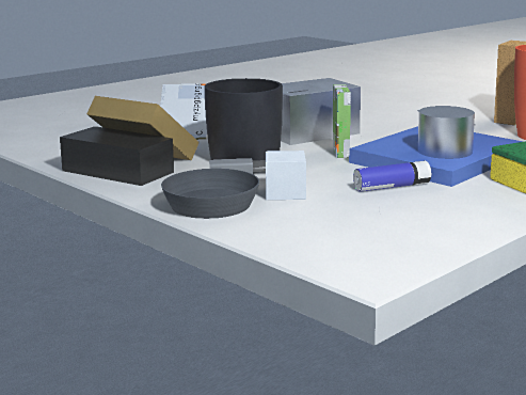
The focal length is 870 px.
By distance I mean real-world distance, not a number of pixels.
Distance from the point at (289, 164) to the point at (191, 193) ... 91 millimeters
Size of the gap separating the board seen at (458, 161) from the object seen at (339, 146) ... 11 millimeters
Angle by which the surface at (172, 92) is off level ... 26 deg
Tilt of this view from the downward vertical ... 71 deg
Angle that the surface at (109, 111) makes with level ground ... 52 deg
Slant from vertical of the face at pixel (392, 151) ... 90 deg
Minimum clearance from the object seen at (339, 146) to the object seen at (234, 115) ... 55 millimeters
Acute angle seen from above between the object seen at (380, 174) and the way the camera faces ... 72 deg
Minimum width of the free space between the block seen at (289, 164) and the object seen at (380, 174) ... 44 millimeters
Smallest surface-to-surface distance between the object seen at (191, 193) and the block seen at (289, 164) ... 7 millimeters
